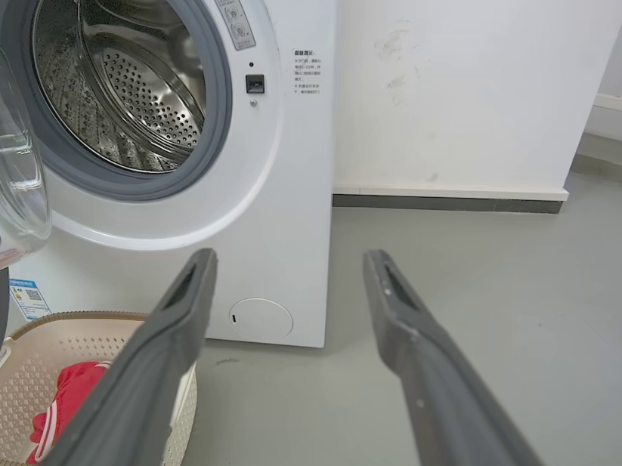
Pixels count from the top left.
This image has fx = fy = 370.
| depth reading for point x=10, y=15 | 17.2 in. |
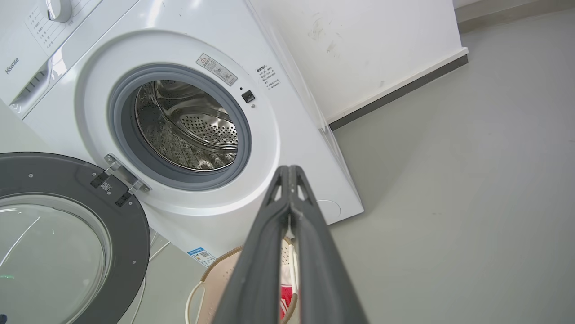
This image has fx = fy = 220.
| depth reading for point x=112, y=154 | 22.4 in. |
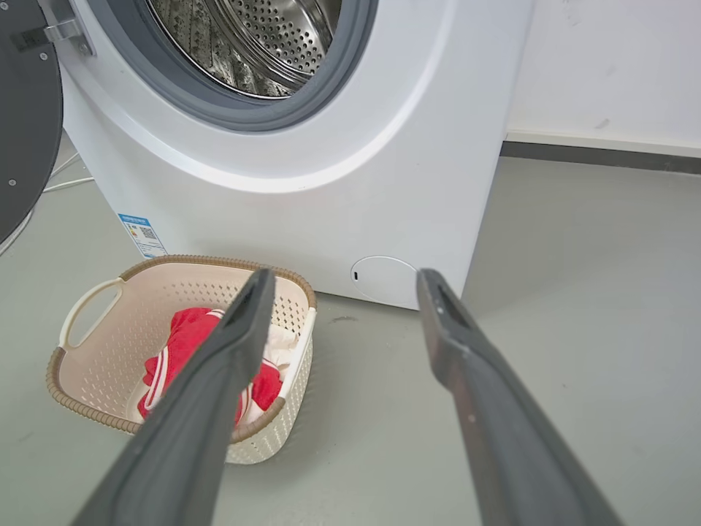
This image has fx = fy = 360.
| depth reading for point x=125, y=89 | 18.1 in. |
